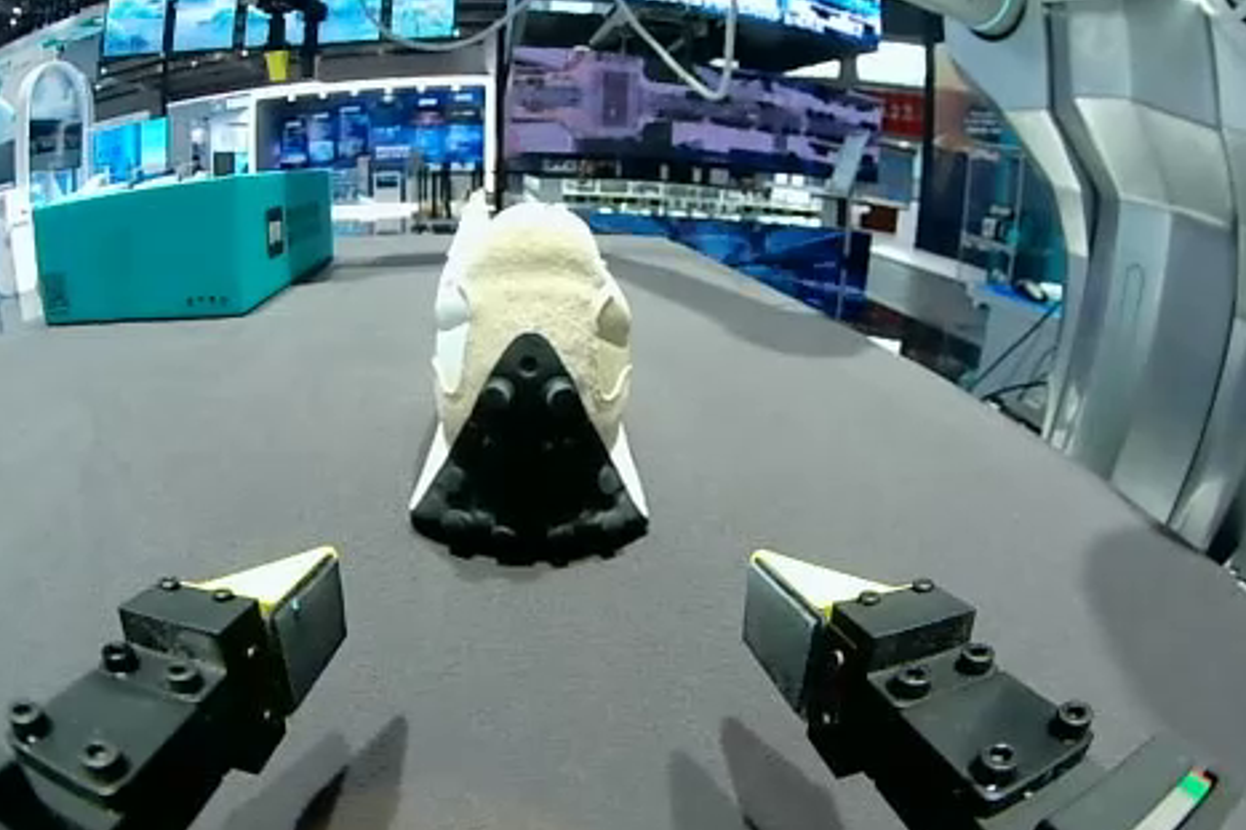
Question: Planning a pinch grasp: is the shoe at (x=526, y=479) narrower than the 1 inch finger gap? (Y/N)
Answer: N

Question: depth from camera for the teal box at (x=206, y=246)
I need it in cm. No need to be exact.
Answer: 46 centimeters or so.

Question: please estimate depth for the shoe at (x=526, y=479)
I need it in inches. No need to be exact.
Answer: Roughly 7 inches from the viewpoint.

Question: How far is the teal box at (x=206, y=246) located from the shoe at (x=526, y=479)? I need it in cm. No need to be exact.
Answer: About 46 centimeters, straight-line.

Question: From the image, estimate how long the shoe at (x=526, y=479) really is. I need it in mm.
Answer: 125 millimeters or so.

